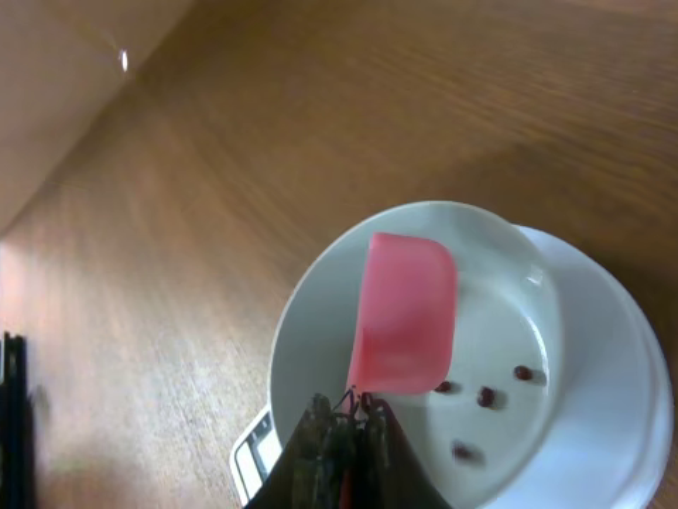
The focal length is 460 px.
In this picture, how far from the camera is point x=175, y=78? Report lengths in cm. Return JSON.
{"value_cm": 68.9}
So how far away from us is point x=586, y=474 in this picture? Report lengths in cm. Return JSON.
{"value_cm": 15.5}
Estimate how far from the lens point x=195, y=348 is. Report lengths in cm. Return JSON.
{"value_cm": 37.4}
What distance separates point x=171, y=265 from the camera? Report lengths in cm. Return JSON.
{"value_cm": 45.4}
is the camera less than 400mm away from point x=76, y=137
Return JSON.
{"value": false}
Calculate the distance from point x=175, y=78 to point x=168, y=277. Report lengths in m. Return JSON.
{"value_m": 0.382}
